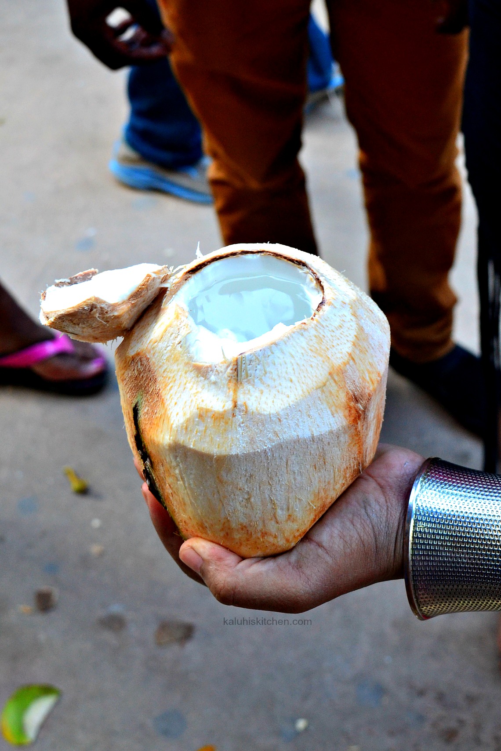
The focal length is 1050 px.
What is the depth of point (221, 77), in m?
1.366
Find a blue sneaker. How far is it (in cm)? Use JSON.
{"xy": [161, 175], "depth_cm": 219.8}
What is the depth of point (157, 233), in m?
2.086
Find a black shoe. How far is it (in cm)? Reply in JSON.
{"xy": [451, 384], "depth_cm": 163.4}
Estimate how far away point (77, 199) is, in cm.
219.7
